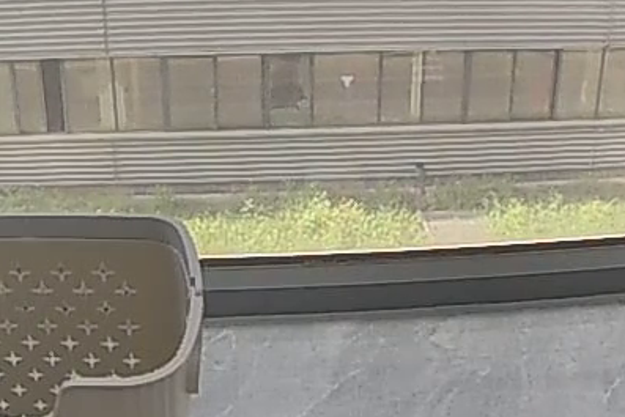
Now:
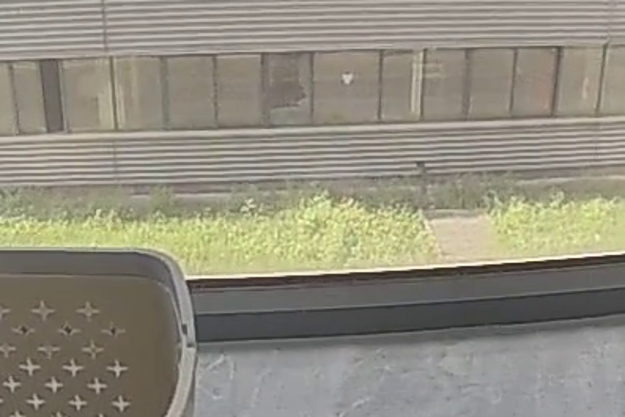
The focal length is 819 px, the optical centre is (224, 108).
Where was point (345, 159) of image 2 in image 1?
[344, 159]
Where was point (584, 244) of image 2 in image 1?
[570, 227]
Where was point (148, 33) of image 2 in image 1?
[156, 22]
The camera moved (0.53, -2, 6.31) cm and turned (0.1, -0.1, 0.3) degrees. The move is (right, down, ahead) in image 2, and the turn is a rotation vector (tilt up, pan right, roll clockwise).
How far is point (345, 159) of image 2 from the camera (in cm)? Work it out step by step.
Match in image 1: (344, 159)
Lens distortion: small
With the camera's turn undone = (344, 159) rotated by (-0.1, 0.1, -0.3) degrees = (346, 160)
Parallax in x = 346 - 345 = 1 px, too small to triangulate
Estimated depth ≈ 114.1 cm
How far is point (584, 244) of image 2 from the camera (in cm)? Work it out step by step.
Match in image 1: (570, 227)
Lens distortion: too large to triangulate
Estimated depth ≈ 120.7 cm
